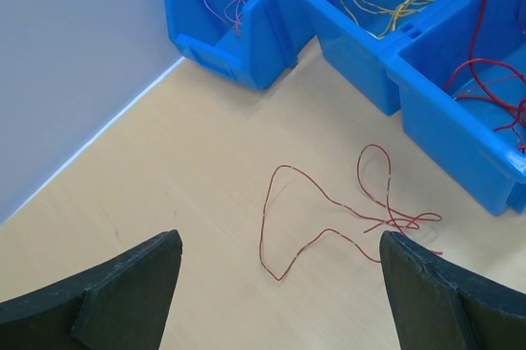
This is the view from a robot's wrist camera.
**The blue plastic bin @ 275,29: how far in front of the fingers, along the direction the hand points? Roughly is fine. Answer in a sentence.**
Along the gripper's pointing direction, the blue plastic bin @ 275,29 lies ahead of the fingertips by 33 cm.

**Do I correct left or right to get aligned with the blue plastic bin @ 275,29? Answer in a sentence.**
In the photo, the blue plastic bin @ 275,29 is found to the left of the gripper.

